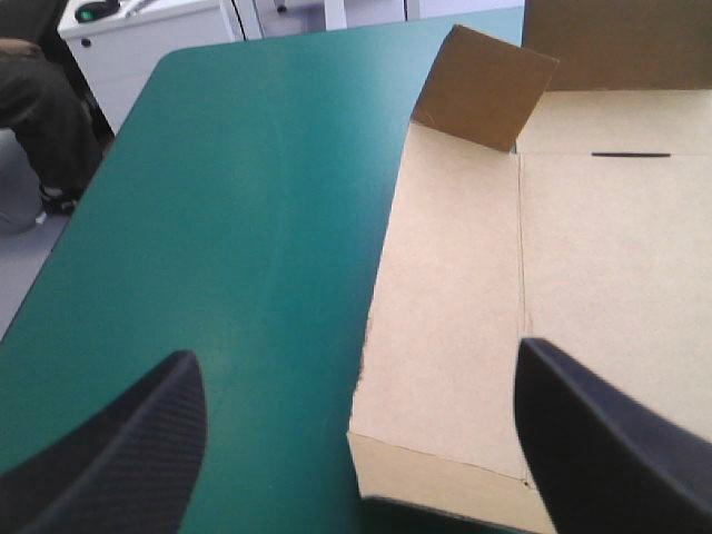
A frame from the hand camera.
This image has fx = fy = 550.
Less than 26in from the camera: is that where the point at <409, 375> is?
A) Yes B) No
A) Yes
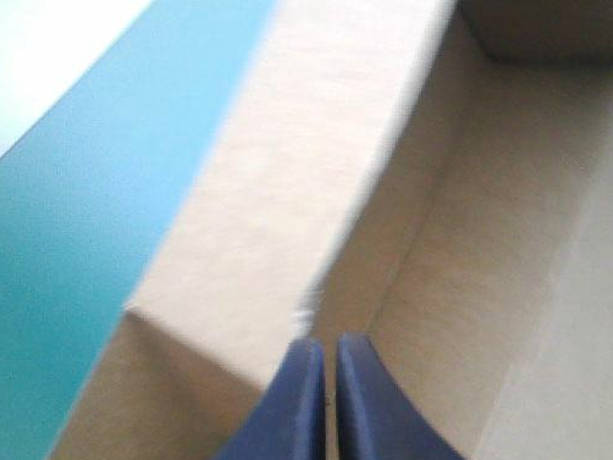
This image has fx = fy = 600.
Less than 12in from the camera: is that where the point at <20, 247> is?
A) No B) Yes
A) No
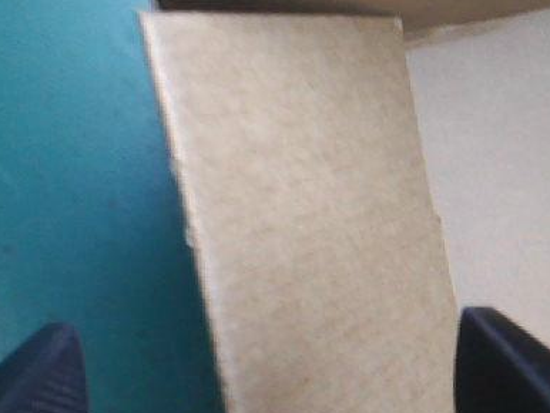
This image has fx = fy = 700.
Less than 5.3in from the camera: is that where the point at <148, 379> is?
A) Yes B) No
B) No
